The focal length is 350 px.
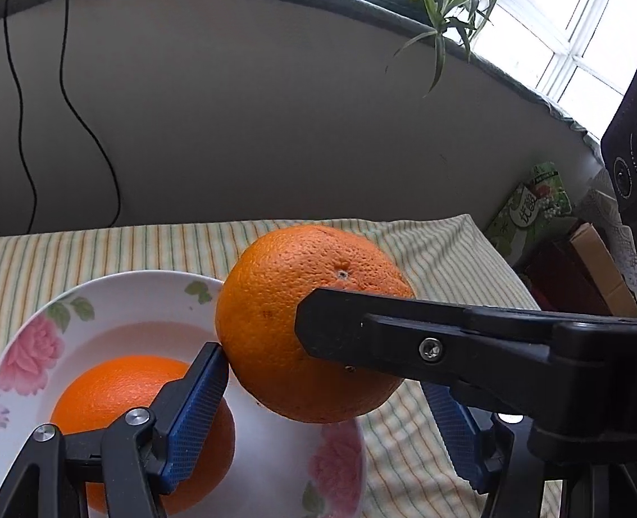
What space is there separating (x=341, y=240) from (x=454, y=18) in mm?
288

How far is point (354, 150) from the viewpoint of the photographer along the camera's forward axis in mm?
473

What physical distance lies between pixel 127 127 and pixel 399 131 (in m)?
0.37

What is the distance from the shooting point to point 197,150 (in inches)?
15.13

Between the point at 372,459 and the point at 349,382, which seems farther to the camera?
the point at 372,459

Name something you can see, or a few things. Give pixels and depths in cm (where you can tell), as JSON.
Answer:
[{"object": "floral plate", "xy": [21, 361]}, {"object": "bright orange fruit", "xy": [265, 323], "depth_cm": 10.0}, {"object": "white plate", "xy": [49, 332], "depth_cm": 13.2}]

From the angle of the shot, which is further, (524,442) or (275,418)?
(275,418)

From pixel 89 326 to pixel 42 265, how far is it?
0.08 meters

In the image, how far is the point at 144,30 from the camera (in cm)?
25.1

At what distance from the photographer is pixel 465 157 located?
563 mm

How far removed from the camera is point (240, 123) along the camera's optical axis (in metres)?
0.38

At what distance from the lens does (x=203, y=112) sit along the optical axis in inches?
13.79

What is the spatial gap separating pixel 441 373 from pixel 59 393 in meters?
0.17

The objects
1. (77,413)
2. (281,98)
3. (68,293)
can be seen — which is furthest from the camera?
(281,98)

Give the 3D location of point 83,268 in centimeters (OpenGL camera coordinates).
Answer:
(-15.9, -0.7, -19.4)

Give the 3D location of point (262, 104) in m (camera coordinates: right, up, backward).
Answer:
(-0.066, 0.179, -0.371)

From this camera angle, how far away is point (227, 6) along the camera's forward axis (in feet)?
0.88

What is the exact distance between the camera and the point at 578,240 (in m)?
0.59
